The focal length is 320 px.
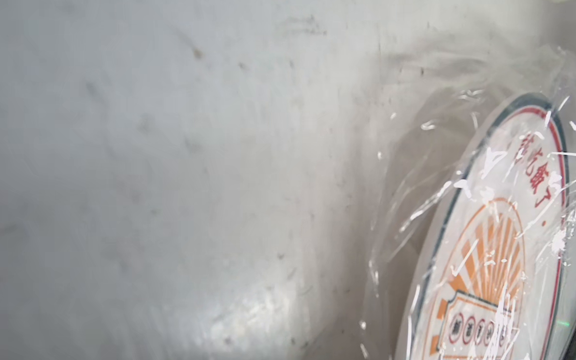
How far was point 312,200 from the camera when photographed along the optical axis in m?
0.073

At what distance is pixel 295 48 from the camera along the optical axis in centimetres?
6.8

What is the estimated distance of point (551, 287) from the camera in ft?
0.584

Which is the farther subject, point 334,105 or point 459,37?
point 459,37

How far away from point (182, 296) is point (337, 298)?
38 millimetres

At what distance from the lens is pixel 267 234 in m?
0.067

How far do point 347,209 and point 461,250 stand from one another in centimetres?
5.6

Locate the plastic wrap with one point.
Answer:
[411, 212]

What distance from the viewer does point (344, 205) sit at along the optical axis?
0.078 meters

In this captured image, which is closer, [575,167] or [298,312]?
[298,312]

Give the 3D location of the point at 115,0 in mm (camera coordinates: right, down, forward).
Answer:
(-22, -22, 51)

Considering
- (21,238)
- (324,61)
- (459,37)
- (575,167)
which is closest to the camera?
(21,238)

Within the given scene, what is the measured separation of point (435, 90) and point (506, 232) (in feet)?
0.254

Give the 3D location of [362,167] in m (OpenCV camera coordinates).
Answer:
(0.019, -0.003, 0.080)

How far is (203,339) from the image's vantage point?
62 mm

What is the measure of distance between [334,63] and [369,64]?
0.040ft

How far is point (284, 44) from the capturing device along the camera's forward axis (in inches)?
2.61

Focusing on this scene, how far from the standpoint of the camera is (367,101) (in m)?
0.081
